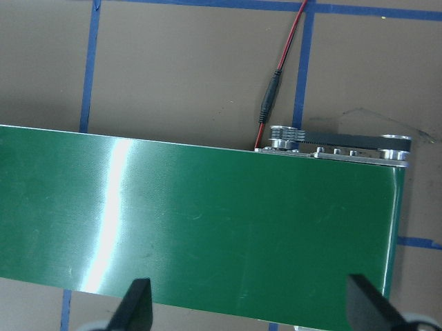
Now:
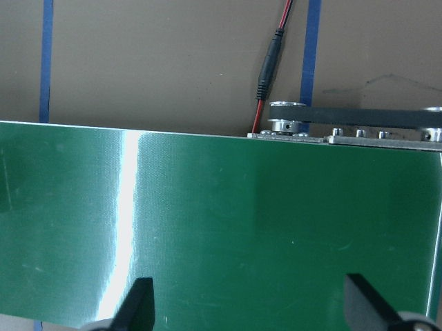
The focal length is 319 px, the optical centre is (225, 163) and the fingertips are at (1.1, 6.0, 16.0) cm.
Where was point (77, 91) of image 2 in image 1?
[112, 109]
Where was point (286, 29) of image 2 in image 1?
[283, 70]
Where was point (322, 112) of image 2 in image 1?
[309, 134]
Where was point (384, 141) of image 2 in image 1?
[353, 157]
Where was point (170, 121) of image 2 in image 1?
[189, 135]
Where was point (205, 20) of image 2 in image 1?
[220, 59]
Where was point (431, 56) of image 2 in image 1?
[390, 96]
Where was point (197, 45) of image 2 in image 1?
[213, 78]
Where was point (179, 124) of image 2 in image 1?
[196, 138]
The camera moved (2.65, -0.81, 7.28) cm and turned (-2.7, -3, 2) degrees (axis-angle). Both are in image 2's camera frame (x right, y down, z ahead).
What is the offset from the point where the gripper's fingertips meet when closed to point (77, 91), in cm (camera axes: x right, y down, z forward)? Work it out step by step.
Same point in image 1: (112, 109)
Lens distortion: small
Corrected for the turn = (112, 109) rotated by (2.7, 3, -2) degrees = (128, 98)
Disparity in x = 128 − 77 = 51 px
Pixels from centre = 128 − 225 = -97 px
Depth = (focal length × move right − pixels from centre × move ahead) ÷ disparity = (319 × 2.65 − (-97) × 7.28) ÷ 51 = (845.35 − (-706.16)) ÷ 51 = 1551.51 ÷ 51 = 30.4 cm
Right of the camera = (x − centre x) × depth ÷ focal length = (77 − 225) × 30.4 ÷ 319 = -14.1 cm
Down from the camera = (y − centre y) × depth ÷ focal length = (91 − 163) × 30.4 ÷ 319 = -6.9 cm
Offset = (right, down, depth) − fingertips = (-14.1, -6.9, 30.4) − (1.1, 6.0, 16.0) = (-15.2, -12.9, 14.4) cm
Between the fingers? no
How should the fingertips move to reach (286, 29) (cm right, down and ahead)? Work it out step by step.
Same point in image 1: (283, 70)
Lens distortion: small
Corrected for the turn = (283, 70) rotated by (2.7, 3, -2) degrees = (298, 50)
Disparity in y = 50 − 29 = 21 px
Pixels from centre = 50 − 163 = -113 px
Depth = (focal length × move down − pixels from centre × move ahead) ÷ disparity = (319 × (-0.81) − (-113) × 7.28) ÷ 21 = (-258.39 − (-822.64)) ÷ 21 = 564.25 ÷ 21 = 26.9 cm
Right of the camera = (x − centre x) × depth ÷ focal length = (286 − 225) × 26.9 ÷ 319 = 5.1 cm
Down from the camera = (y − centre y) × depth ÷ focal length = (29 − 163) × 26.9 ÷ 319 = -11.3 cm
Offset = (right, down, depth) − fingertips = (5.1, -11.3, 26.9) − (1.1, 6.0, 16.0) = (4.0, -17.3, 10.9) cm
Between the fingers? no
